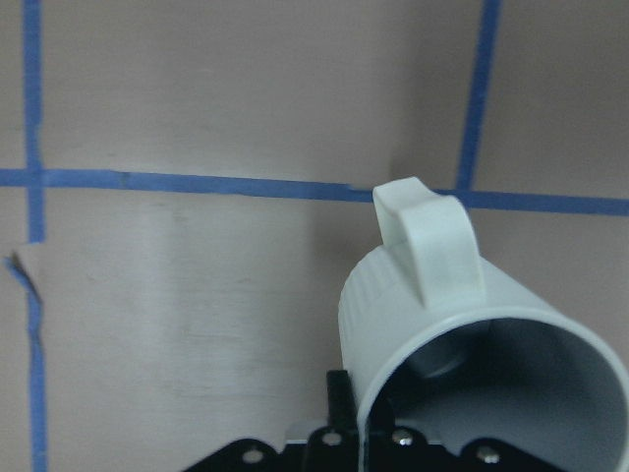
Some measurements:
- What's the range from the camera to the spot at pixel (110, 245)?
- 26 centimeters.
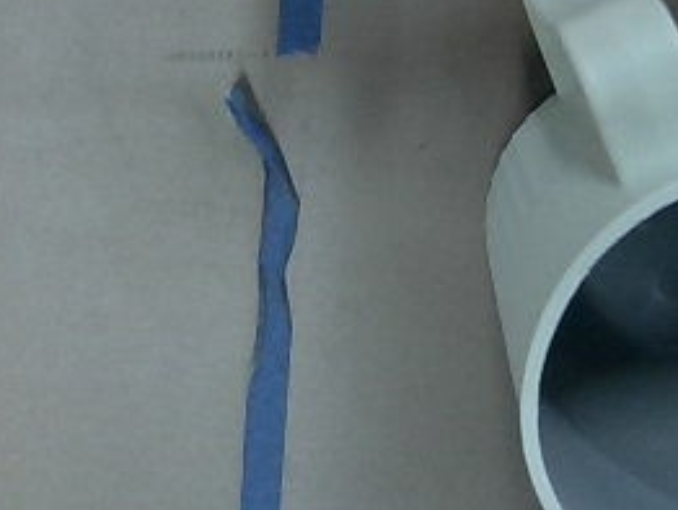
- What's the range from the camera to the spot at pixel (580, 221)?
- 20 centimeters.
